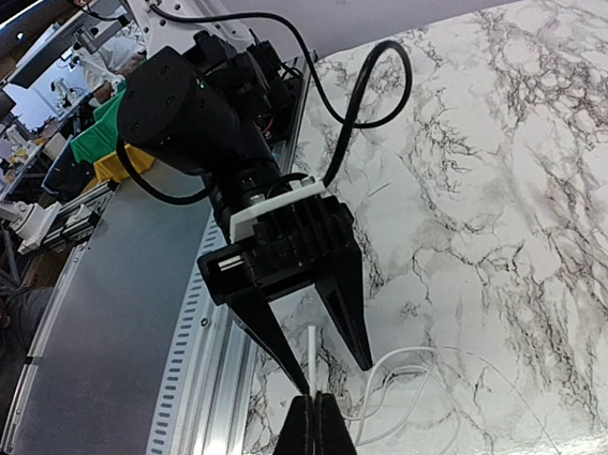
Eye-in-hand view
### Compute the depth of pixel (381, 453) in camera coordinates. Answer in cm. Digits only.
23.1

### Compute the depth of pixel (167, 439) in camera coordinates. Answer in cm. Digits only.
31.9

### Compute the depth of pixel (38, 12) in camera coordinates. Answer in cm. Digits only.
302.4

